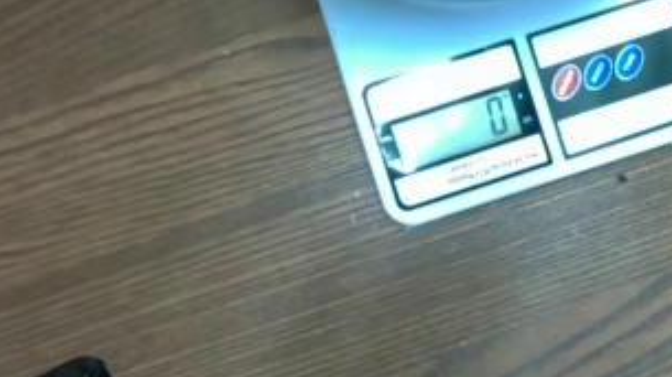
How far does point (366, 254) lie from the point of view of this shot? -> Looks like 31.9 cm.
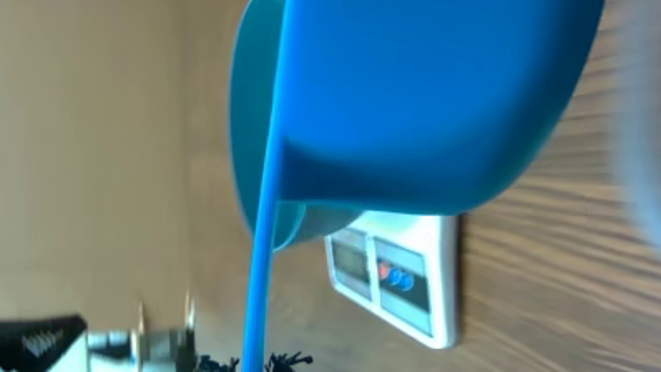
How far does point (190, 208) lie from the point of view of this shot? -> Looks like 111.3 cm.
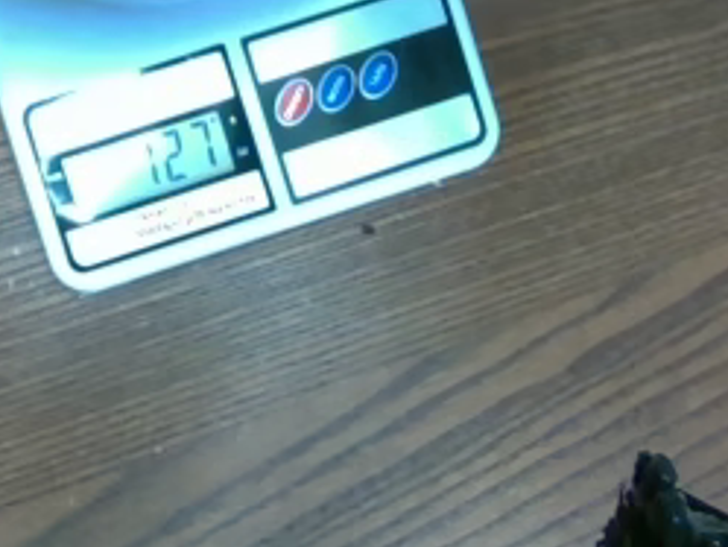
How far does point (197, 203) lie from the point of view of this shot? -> Looks like 29.8 cm.
